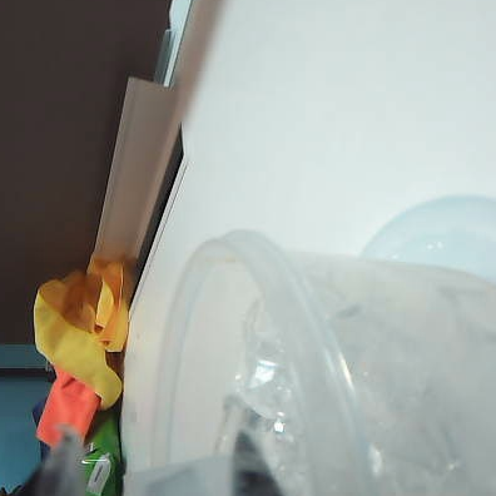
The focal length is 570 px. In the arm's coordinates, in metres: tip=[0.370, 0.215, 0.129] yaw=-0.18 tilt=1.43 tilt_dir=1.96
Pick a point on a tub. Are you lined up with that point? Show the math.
Tub: at (331, 360)
Going straight down, the gripper lands at: (435, 453)
Gap right in the picture ≈ 0.011 m, after correcting for the viewing angle (in raw pixels, the point is left of the landing spot)
Gap up in the picture ≈ 0.013 m
Picture right, in the arm's axes = (cos(yaw), sin(yaw)) = (cos(-0.18), sin(-0.18)) = (0.984, -0.179)
Picture up, in the arm's axes = (-sin(yaw), cos(yaw)) = (0.179, 0.984)
Move = gap right × picture right + gap up × picture up = 0.011 × (0.984, -0.179) + 0.013 × (0.179, 0.984) = (0.013, 0.011) m
New position = tip + move = (0.370, 0.215) + (0.013, 0.011) = (0.383, 0.226) m
Length of the move = √(0.013² + 0.011²) = 0.017 m
Lined up (within 0.02 m)? 0.017 < 0.02, so yes
